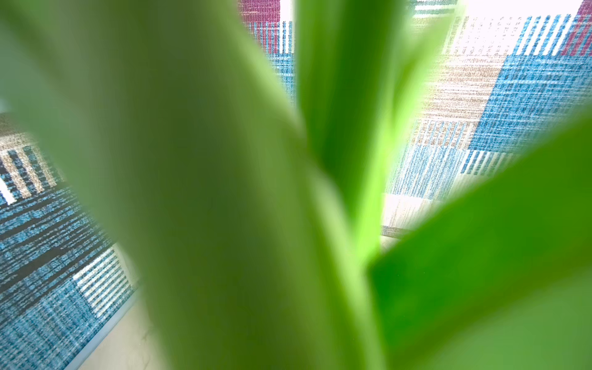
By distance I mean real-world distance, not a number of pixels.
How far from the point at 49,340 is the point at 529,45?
98.0 centimetres

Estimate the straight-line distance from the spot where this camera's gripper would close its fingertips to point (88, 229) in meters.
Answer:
0.434

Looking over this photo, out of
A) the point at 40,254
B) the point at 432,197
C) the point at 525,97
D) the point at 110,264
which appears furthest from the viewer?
the point at 432,197

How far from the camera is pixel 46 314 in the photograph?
1.039 ft

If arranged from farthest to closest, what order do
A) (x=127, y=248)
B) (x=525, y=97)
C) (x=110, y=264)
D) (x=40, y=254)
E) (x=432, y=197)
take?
(x=432, y=197) → (x=525, y=97) → (x=110, y=264) → (x=40, y=254) → (x=127, y=248)

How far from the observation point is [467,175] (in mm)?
535

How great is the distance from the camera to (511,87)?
44.1cm

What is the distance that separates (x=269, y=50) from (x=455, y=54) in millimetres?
416

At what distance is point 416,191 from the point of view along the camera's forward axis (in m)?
0.584

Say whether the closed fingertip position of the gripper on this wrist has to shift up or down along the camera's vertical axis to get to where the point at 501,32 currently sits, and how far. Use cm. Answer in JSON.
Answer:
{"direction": "up", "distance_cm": 32.1}

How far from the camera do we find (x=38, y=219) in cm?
29.6

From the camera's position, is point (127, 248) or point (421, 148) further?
point (421, 148)

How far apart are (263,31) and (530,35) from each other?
547 mm

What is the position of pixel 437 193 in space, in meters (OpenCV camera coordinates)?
(0.424, 0.038, 0.572)

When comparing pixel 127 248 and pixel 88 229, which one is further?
pixel 88 229

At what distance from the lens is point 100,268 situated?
0.387 m

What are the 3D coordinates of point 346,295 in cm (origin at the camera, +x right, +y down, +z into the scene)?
(2.1, 3.7, 6.9)

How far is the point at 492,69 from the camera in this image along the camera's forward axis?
0.436m

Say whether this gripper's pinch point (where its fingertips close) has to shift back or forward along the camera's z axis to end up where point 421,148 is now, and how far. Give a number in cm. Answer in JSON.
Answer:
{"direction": "forward", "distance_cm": 43.8}

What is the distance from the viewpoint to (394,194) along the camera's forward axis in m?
0.603

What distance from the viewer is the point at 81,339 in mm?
366

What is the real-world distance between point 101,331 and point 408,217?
0.766 m

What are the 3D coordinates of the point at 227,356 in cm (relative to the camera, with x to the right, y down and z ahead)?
(-1.8, 5.2, 6.5)

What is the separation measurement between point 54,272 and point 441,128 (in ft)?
2.629

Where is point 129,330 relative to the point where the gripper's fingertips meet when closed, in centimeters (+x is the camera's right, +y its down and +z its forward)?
(-28.0, 20.7, 28.1)

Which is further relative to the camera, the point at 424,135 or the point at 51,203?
the point at 424,135

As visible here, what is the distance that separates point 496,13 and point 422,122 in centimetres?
21.2
